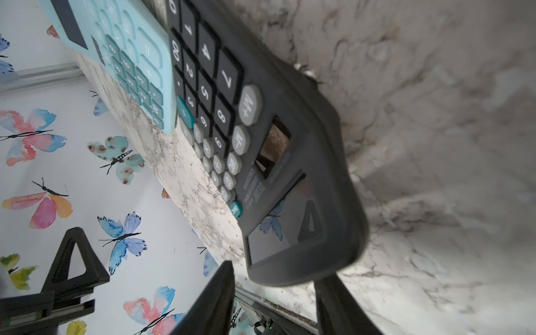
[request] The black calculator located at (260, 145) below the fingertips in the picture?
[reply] no
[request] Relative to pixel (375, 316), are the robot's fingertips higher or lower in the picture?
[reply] higher
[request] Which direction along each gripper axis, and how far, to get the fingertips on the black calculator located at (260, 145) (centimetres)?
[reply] left: 0.5 centimeters, up: 5.8 centimeters, forward: 1.7 centimeters
